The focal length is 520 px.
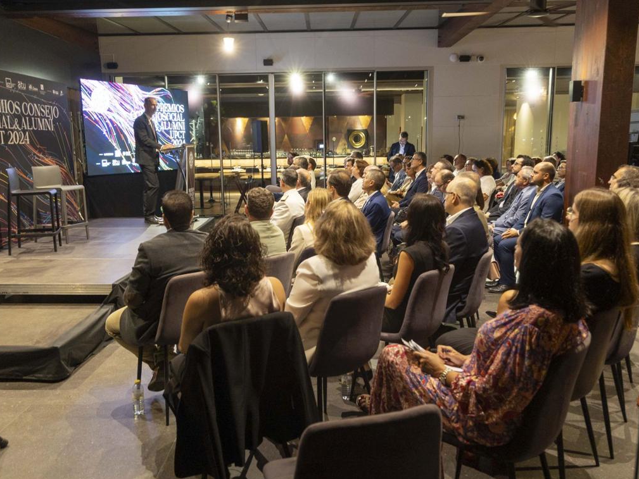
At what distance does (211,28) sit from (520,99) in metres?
6.32

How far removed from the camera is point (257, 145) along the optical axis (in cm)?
974

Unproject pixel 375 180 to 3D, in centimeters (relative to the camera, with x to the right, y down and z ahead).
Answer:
(59, -64, 555)

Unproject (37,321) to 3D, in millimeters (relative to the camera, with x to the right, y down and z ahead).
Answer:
(-2288, 667, 4131)

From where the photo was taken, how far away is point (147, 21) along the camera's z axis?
9.09m

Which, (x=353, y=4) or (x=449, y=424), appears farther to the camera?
(x=353, y=4)

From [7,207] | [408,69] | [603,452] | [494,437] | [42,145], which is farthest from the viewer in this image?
[408,69]

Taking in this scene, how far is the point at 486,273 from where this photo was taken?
10.6ft

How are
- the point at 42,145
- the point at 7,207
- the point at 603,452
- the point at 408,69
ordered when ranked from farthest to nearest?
the point at 408,69
the point at 42,145
the point at 7,207
the point at 603,452

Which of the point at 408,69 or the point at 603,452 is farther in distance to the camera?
the point at 408,69

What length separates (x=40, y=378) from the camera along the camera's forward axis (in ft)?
11.2

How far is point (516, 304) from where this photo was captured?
5.87 feet

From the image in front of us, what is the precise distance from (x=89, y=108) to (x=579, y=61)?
22.2 feet

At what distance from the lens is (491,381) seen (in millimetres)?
1759

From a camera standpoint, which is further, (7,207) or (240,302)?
(7,207)

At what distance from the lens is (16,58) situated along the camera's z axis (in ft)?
23.6

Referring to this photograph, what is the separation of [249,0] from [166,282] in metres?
5.28

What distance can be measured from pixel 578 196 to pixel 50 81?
7445 millimetres

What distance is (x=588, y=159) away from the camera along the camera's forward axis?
468 cm

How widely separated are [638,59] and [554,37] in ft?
5.41

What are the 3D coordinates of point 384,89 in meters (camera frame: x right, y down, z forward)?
(1.34, -3.12, 10.81)

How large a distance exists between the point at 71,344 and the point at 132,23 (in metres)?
7.52

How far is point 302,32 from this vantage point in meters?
10.3
